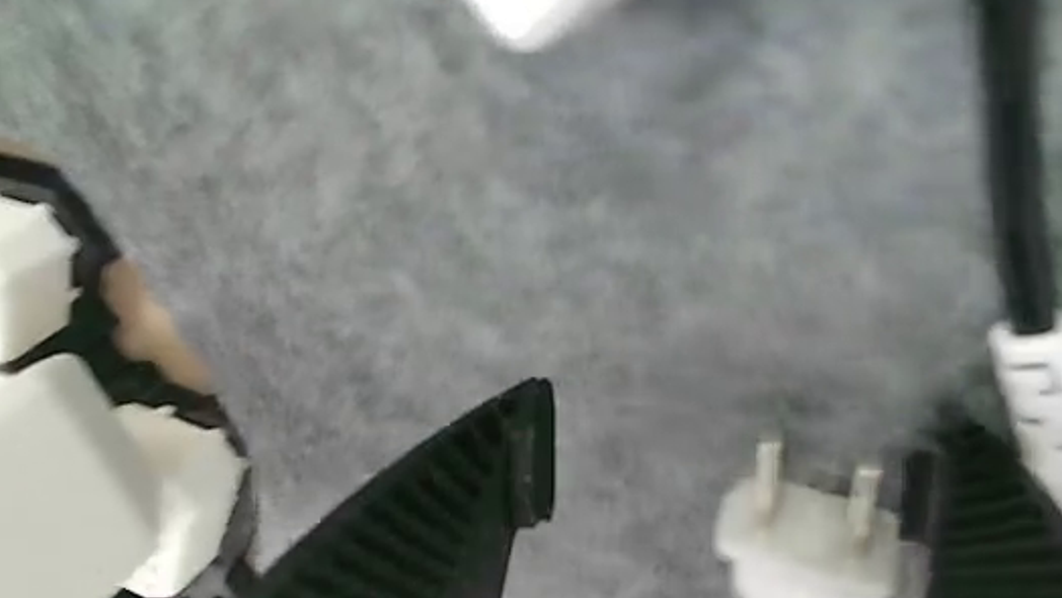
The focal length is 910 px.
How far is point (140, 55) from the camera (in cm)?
13.9
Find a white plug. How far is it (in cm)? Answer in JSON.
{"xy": [811, 556], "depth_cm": 12.5}
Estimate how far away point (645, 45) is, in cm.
10.4
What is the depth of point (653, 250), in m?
0.118
